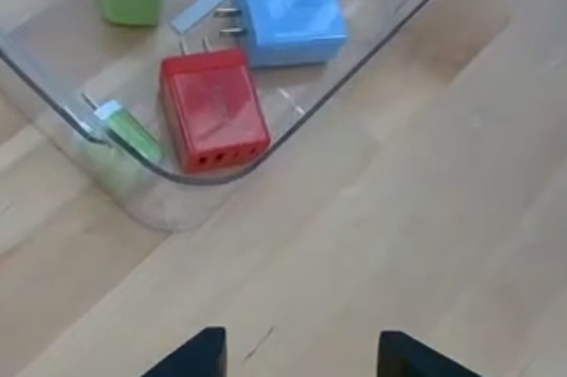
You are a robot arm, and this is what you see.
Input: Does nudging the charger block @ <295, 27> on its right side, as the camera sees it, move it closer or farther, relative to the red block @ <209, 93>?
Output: closer
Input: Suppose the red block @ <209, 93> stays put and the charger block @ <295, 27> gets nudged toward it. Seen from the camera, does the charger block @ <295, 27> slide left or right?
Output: left
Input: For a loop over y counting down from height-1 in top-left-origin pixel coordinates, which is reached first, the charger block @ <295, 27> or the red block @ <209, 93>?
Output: the red block
